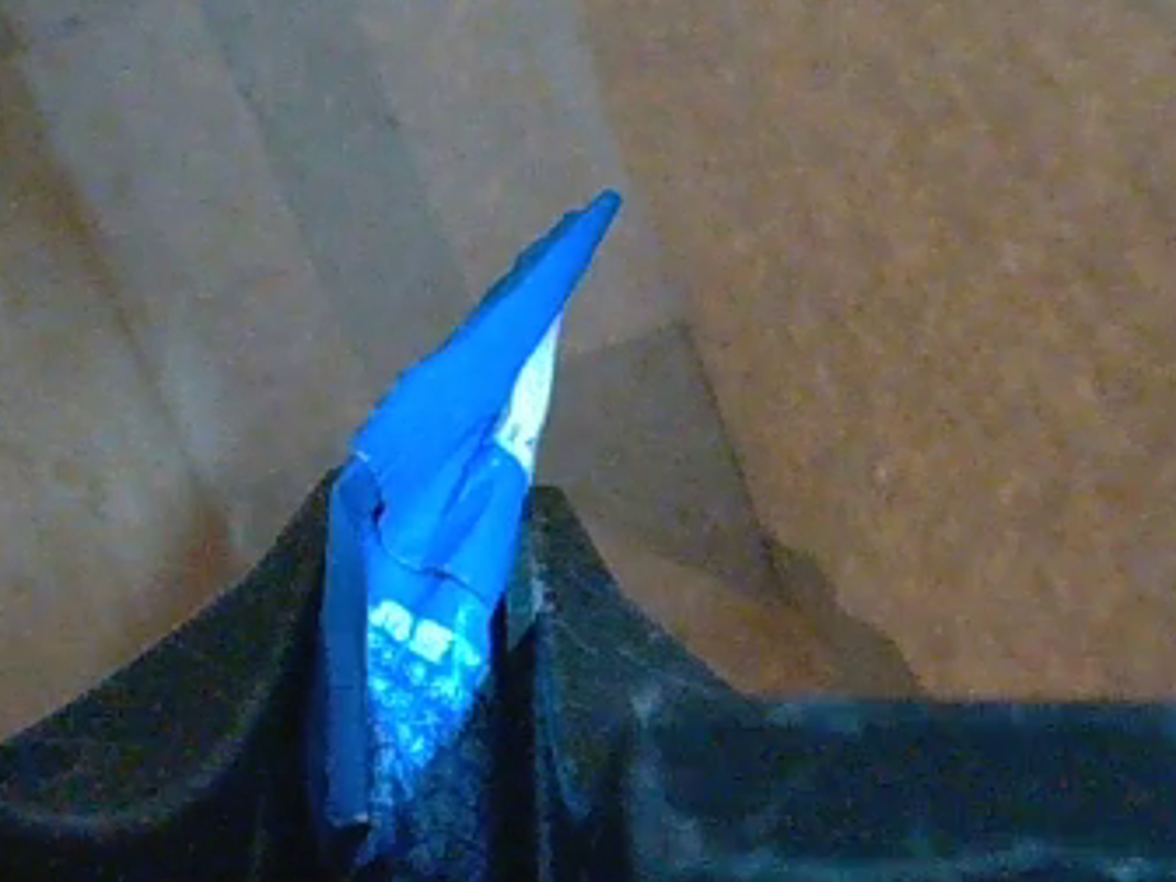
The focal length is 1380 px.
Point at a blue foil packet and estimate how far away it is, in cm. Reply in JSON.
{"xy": [428, 495], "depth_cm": 11.2}
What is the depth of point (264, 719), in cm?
8.3
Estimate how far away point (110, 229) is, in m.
0.315
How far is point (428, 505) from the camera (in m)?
0.111
